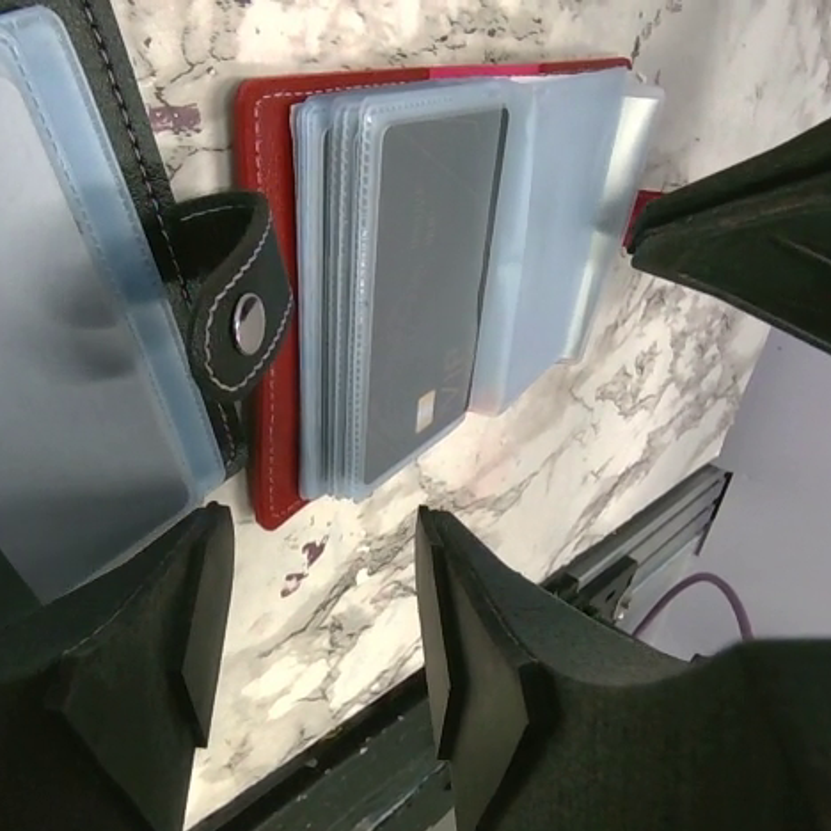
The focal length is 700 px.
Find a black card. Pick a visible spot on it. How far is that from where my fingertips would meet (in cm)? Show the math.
Where the fingertips would meet: pixel (322, 523), depth ≈ 14.9 cm
Black card: pixel (441, 164), depth ≈ 15.4 cm
Forward = object depth − fingertip depth = 15.4 − 14.9 = 0.5 cm
Right of the fingertips ≈ 2.6 cm
Down from the fingertips ≈ -7.9 cm
Distance = √(forward² + right² + down²) = √(0.5² + 2.6² + (-7.9)²) = 8.3 cm
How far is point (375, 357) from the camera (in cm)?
16.1
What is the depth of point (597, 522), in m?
0.42
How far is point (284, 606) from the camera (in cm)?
21.0
